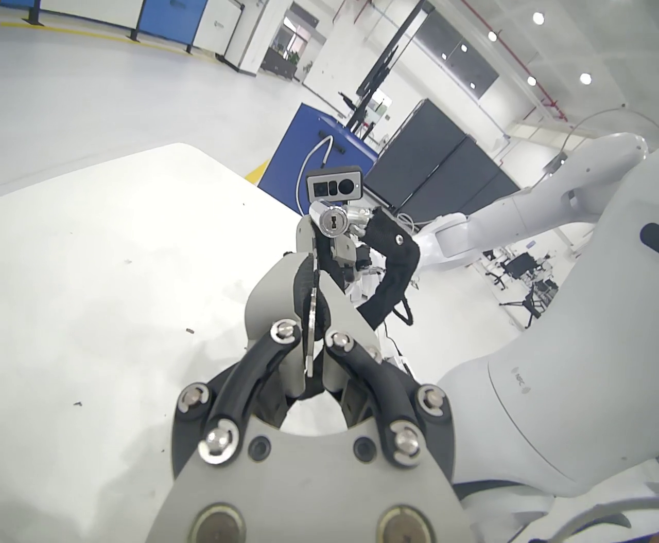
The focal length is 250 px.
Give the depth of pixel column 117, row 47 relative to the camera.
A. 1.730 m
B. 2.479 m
B
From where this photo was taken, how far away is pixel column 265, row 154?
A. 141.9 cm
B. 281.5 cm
B
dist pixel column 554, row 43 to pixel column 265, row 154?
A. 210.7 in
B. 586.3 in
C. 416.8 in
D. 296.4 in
A
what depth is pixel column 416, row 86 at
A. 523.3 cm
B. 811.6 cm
A
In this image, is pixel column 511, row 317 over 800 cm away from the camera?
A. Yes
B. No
B
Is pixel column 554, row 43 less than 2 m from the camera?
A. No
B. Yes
A
